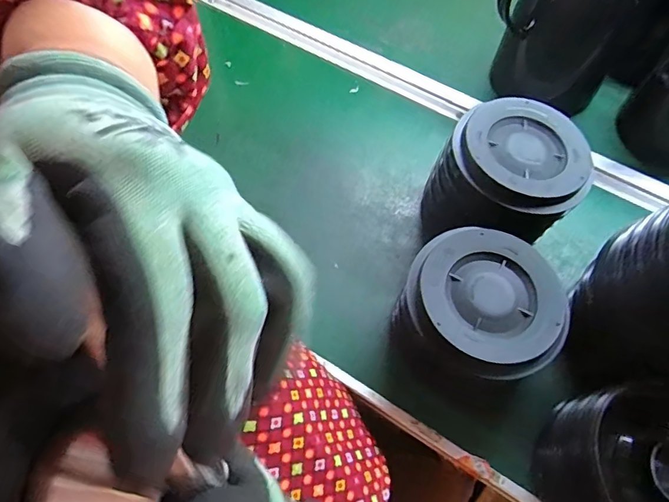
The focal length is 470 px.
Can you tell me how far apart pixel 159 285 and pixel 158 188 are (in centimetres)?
3.0

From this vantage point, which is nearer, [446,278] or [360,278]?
[446,278]

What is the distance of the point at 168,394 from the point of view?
129 mm

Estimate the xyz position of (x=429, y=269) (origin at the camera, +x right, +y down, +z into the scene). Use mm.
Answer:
(74, 14, 365)

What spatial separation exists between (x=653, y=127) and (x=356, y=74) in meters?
0.347

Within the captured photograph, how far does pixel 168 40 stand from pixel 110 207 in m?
0.140

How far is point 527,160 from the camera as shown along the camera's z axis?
0.401 m

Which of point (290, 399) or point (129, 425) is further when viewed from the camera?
point (290, 399)

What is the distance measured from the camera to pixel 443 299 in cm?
35.5

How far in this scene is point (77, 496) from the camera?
179 millimetres

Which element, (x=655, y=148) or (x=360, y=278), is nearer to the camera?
(x=360, y=278)

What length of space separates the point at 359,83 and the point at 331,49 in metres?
0.067

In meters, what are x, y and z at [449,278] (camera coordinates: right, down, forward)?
(0.089, 0.022, 0.364)

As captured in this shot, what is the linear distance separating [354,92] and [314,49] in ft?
0.301

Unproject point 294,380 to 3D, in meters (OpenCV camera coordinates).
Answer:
(-0.027, 0.087, 0.315)

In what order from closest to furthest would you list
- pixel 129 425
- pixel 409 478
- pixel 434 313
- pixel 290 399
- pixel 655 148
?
1. pixel 129 425
2. pixel 290 399
3. pixel 434 313
4. pixel 409 478
5. pixel 655 148

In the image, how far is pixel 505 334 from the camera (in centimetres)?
34.3

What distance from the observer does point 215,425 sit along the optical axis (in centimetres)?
14.4

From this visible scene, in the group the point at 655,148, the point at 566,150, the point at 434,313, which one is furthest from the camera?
the point at 655,148

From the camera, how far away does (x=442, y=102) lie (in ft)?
1.862

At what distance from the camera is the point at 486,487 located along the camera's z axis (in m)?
0.390

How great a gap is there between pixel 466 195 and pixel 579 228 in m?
0.156

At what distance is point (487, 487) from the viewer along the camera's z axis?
0.392 meters
